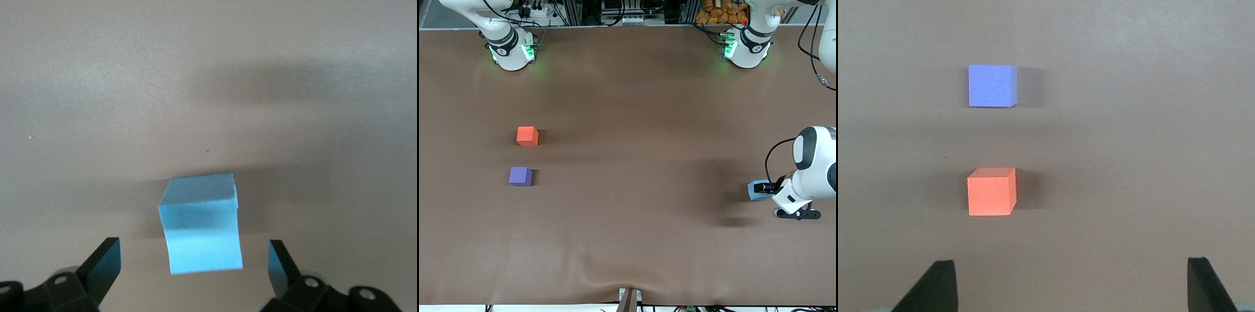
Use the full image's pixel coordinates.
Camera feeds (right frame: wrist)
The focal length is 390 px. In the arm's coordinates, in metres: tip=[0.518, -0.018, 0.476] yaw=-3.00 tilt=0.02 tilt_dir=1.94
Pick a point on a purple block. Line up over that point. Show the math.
Purple block: at (992, 86)
Where the gripper would land: (1087, 119)
Offset right in the image ≈ -0.136 m
Offset up in the image ≈ 0.059 m
Image right, in the arm's axes = (cos(yaw), sin(yaw)) = (cos(-3.00), sin(-3.00)) = (-0.990, -0.141)
Image up, in the arm's axes = (-sin(yaw), cos(yaw)) = (0.141, -0.990)
Move = offset right × image right + offset up × image up = -0.136 × (-0.990, -0.141) + 0.059 × (0.141, -0.990) = (0.143, -0.039) m
Target = tip + move = (0.518, -0.018) + (0.143, -0.039) = (0.661, -0.057) m
Length of the move = √(0.143² + (-0.039)²) = 0.148 m
Already lined up (within 0.02 m)? 0.148 ≥ 0.02, so no
